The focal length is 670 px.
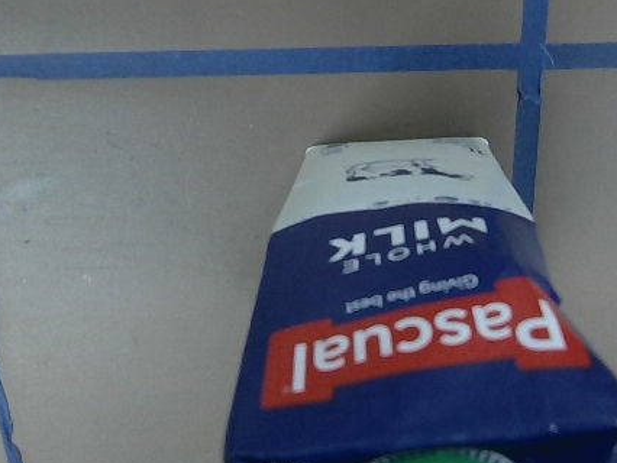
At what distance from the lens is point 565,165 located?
0.277 m

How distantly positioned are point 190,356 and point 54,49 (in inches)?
5.60

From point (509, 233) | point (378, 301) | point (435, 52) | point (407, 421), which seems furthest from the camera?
point (435, 52)

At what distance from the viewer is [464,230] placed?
0.163 m

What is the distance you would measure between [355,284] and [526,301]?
37 mm

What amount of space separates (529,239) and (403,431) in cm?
7.7

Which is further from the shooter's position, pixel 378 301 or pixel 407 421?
pixel 378 301

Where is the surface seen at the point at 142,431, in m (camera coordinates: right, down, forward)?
(-0.079, 0.096, 0.330)

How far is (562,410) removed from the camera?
0.106 meters

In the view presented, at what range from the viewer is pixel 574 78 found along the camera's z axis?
0.868ft

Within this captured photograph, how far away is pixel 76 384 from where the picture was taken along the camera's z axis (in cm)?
32.2

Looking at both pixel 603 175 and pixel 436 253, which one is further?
pixel 603 175

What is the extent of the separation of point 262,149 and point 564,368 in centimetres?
18.7

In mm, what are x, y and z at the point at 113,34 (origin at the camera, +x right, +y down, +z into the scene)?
(-75, -76, 268)

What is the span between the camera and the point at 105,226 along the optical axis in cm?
29.5

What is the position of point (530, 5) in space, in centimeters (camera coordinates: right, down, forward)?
(8.6, -8.8, 25.6)

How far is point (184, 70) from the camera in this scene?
0.271m

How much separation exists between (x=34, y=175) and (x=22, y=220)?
0.021 m

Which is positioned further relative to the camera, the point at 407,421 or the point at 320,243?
the point at 320,243

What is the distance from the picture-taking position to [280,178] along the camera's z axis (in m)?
0.284

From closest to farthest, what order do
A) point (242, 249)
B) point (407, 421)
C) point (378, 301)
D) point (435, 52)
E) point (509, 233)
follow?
point (407, 421) < point (378, 301) < point (509, 233) < point (435, 52) < point (242, 249)

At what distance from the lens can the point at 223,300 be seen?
304 millimetres
